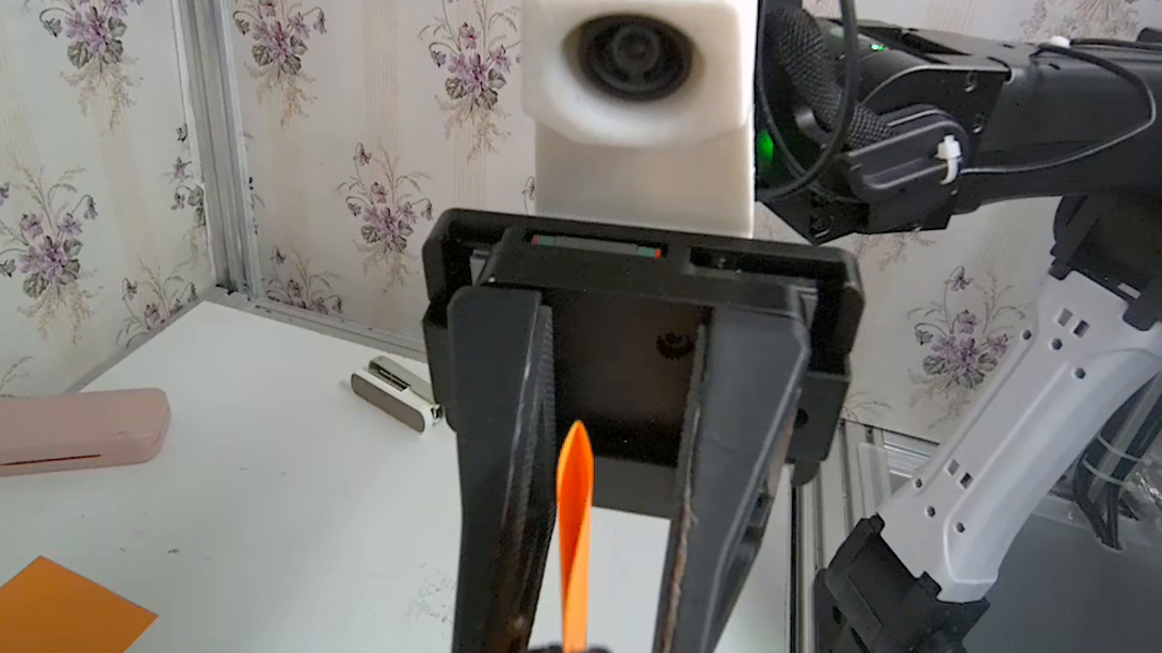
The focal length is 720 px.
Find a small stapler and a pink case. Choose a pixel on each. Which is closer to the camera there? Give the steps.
Small stapler: pixel (394, 393), depth ≈ 73.5 cm
Pink case: pixel (58, 429), depth ≈ 63.9 cm
Depths: 63.9 < 73.5
Answer: pink case
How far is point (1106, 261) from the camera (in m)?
0.379
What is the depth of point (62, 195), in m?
0.709
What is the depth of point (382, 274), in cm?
91.6
